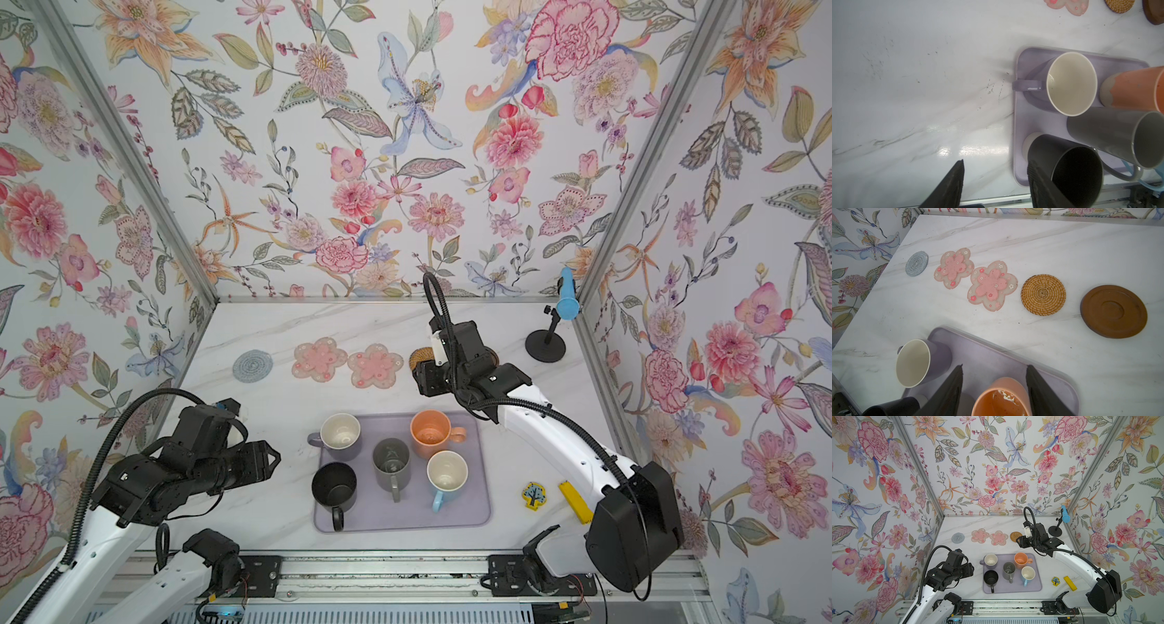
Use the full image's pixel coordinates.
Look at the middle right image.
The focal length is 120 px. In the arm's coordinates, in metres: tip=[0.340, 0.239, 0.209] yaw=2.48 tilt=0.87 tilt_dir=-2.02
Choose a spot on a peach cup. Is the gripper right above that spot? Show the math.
Peach cup: pixel (1002, 397)
Going straight down, the gripper lands at: (1015, 363)
Offset right in the picture ≈ -0.031 m
Offset up in the picture ≈ -0.061 m
Picture right, in the arm's axes = (cos(yaw), sin(yaw)) = (cos(2.48), sin(2.48)) = (-0.789, 0.614)
Picture up, in the arm's axes = (-sin(yaw), cos(yaw)) = (-0.614, -0.789)
Move = offset right × picture right + offset up × picture up = -0.031 × (-0.789, 0.614) + (-0.061) × (-0.614, -0.789) = (0.062, 0.029) m
Goal = tip + move = (0.340, 0.239) + (0.062, 0.029) = (0.402, 0.268) m
Length of the move = √(0.062² + 0.029²) = 0.068 m
Lined up (within 0.02 m)? 0.068 ≥ 0.02, so no
